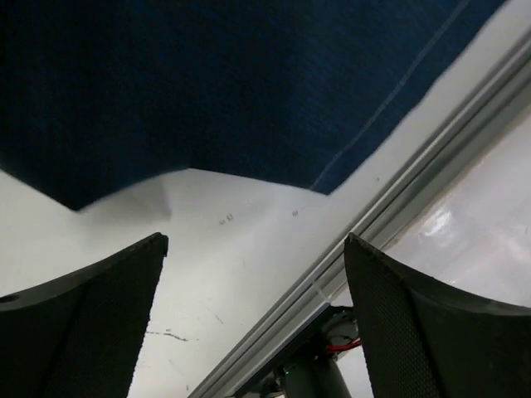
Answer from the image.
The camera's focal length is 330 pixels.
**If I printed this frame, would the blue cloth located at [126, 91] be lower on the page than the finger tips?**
No.

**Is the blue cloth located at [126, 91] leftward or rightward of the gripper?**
Left.

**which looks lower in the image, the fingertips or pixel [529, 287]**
Pixel [529, 287].

